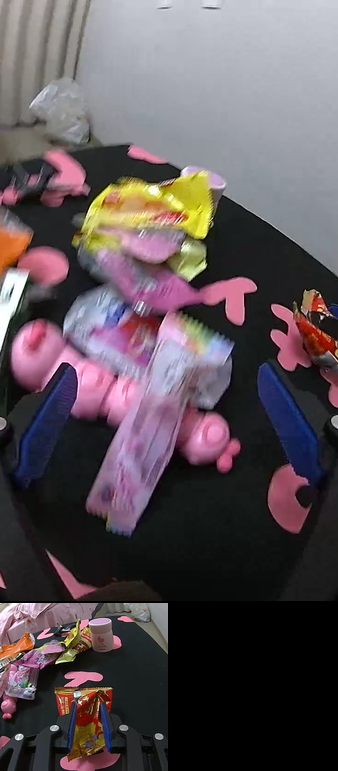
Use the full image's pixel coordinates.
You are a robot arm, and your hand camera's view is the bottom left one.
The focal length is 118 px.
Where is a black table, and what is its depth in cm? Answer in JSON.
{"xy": [144, 682], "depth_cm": 17.7}
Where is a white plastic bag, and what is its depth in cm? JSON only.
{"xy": [137, 605], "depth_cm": 133.3}
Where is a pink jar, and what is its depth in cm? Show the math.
Position in the image: (100, 634)
Edges: (90, 636), (113, 633)
Apparent span = √((113 - 90)² + (636 - 633)²) = 23 px
Actual span ≈ 4.9 cm
Depth = focal length · actual span / apparent span = 118 · 4.9 / 23 = 25.1 cm
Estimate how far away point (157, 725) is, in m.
0.123
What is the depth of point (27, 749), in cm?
6.1
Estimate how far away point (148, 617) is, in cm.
138.6
